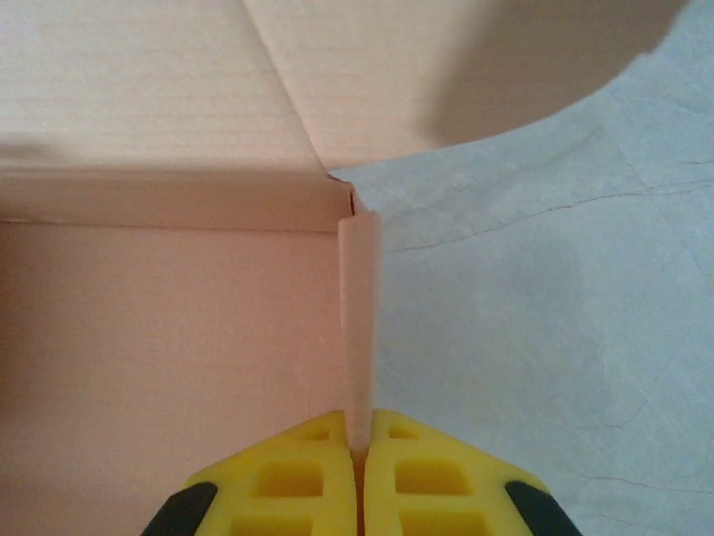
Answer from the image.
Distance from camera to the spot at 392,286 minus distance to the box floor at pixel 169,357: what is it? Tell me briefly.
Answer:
By about 2.5 cm.
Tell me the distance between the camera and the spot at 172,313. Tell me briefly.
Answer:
The spot at 172,313 sits about 13.9 cm away.
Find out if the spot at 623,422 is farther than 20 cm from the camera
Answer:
no
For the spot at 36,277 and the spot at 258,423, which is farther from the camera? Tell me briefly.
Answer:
It's the spot at 36,277.
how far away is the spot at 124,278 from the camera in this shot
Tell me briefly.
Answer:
About 14.4 cm.
